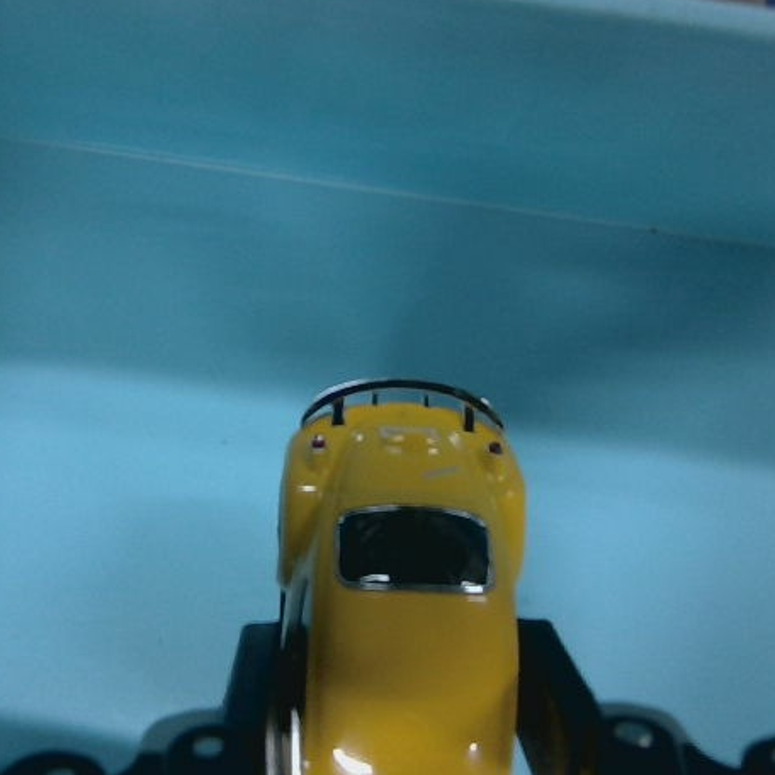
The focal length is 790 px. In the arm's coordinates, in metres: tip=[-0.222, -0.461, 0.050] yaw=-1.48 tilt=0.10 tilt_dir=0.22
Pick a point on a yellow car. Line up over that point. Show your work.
Yellow car: at (403, 498)
Going straight down, the gripper lands at: (396, 674)
Error right in the picture ≈ 0.000 m
Error up in the picture ≈ 0.038 m
Picture right, in the arm's axes = (cos(yaw), sin(yaw)) = (cos(-1.48), sin(-1.48)) = (0.091, -0.996)
Picture up, in the arm's axes = (-sin(yaw), cos(yaw)) = (0.996, 0.091)
Move = error right × picture right + error up × picture up = 0.000 × (0.091, -0.996) + 0.038 × (0.996, 0.091) = (0.038, 0.003) m
Goal = tip + move = (-0.222, -0.461) + (0.038, 0.003) = (-0.184, -0.458) m
Length of the move = √(0.038² + 0.003²) = 0.038 m
Lined up to begin with (within 0.02 m)? 0.038 ≥ 0.02, so no
